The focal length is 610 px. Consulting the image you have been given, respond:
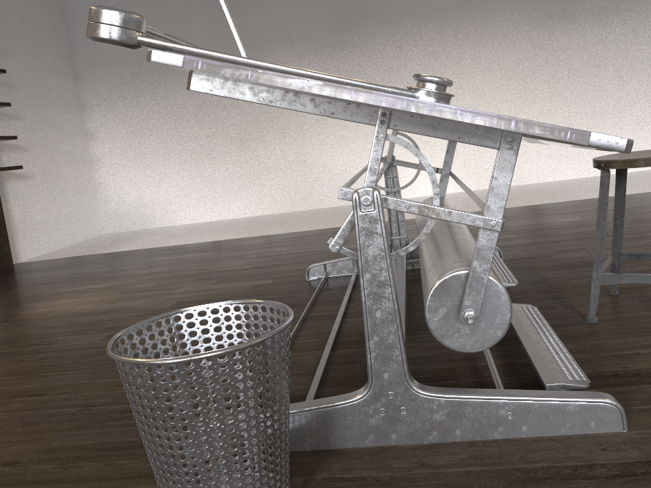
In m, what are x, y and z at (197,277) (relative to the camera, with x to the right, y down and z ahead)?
(-0.75, 0.20, 3.61)

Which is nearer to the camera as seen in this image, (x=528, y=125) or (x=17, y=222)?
(x=528, y=125)

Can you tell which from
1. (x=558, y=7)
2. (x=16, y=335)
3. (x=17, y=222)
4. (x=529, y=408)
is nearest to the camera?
(x=529, y=408)

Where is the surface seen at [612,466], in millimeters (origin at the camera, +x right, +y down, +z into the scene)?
(555, 428, 1207)

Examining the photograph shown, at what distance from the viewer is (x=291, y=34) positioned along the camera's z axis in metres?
6.16

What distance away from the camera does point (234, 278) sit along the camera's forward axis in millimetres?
3426

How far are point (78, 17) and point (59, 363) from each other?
17.3 ft

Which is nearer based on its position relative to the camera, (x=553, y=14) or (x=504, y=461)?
(x=504, y=461)

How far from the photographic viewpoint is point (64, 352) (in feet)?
8.05

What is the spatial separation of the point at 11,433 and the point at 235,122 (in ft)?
16.4

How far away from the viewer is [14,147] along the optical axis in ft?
17.8

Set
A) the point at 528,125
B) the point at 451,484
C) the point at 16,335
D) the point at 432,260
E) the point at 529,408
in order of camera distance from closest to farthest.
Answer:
the point at 528,125, the point at 451,484, the point at 529,408, the point at 432,260, the point at 16,335

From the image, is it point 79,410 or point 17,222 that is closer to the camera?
point 79,410

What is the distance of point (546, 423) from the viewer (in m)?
1.34

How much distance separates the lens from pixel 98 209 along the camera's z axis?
267 inches

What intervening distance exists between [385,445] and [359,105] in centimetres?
76

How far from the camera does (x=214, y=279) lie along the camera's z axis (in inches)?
137

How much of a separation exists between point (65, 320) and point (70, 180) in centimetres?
372

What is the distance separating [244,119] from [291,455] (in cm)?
534

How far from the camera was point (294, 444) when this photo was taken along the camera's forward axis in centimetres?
143

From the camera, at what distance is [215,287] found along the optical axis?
3.29 m

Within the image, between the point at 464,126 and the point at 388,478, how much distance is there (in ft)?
2.46

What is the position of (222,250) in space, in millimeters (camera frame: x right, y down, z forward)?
(-757, 47, 4495)
